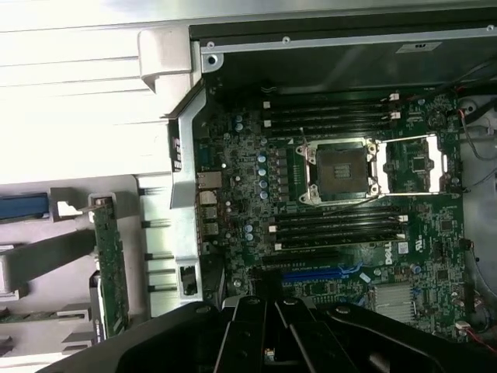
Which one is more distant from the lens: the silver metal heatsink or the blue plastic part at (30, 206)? silver metal heatsink
